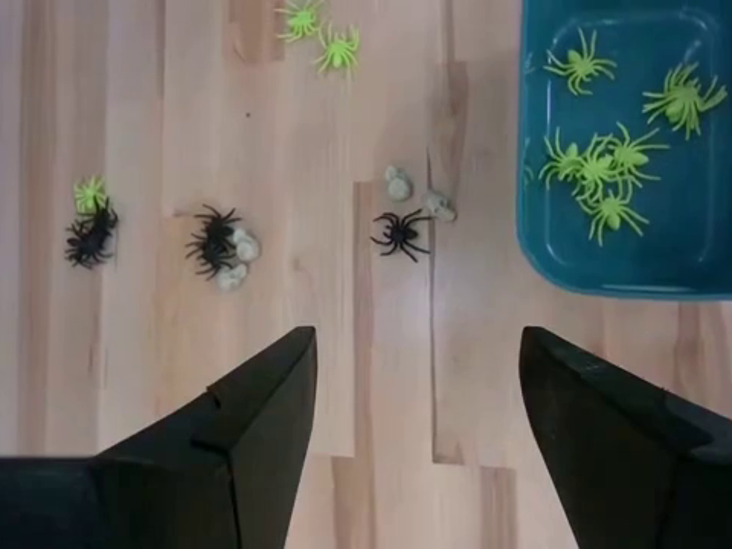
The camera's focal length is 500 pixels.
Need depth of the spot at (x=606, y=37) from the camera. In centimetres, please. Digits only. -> 24.2
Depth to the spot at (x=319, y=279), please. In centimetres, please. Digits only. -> 28.7
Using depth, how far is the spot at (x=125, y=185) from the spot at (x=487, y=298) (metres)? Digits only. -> 0.245
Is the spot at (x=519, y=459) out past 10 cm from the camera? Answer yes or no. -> yes
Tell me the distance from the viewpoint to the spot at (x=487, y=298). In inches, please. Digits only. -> 10.2
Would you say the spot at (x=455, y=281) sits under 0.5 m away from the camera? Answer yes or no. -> yes
